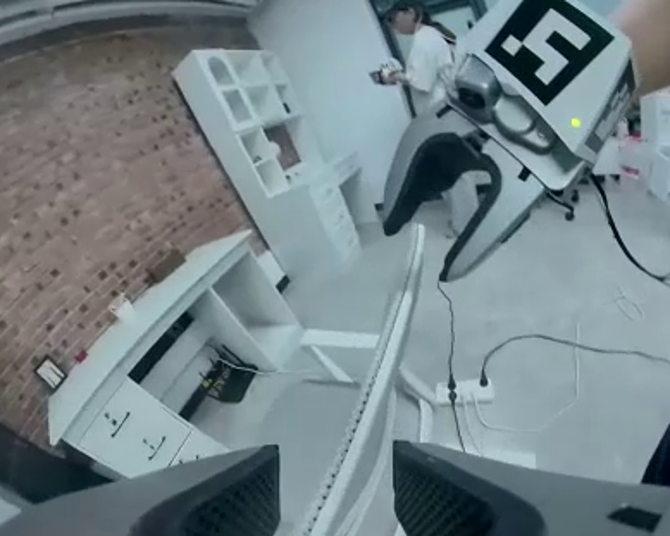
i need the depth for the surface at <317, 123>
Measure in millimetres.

2377

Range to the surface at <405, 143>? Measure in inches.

8

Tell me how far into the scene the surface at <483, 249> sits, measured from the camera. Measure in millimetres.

161

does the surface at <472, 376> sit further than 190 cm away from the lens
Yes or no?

No.

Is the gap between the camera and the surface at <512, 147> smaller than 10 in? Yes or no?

Yes.

